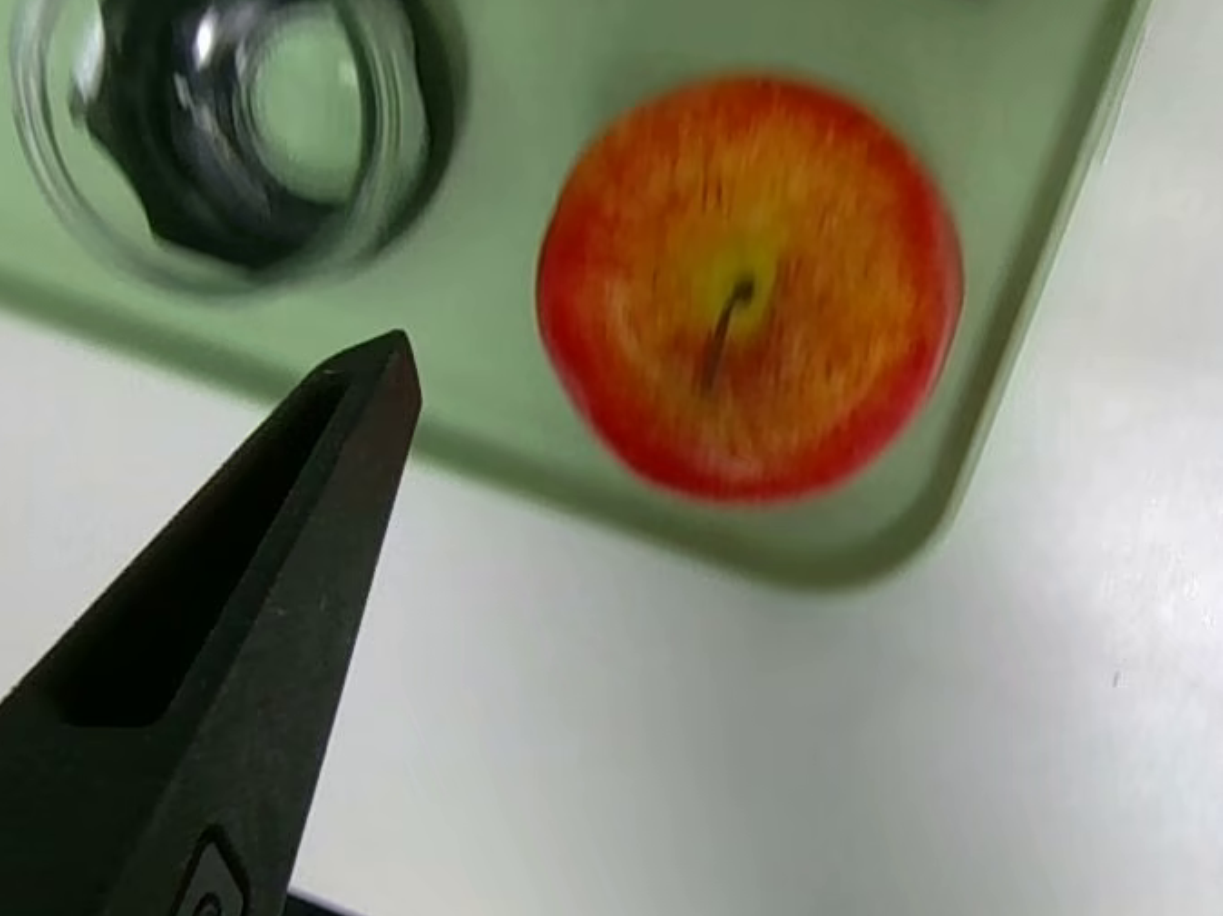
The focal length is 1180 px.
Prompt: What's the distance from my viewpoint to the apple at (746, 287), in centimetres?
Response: approximately 19.4 cm

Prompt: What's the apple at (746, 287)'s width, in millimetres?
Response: approximately 70 mm

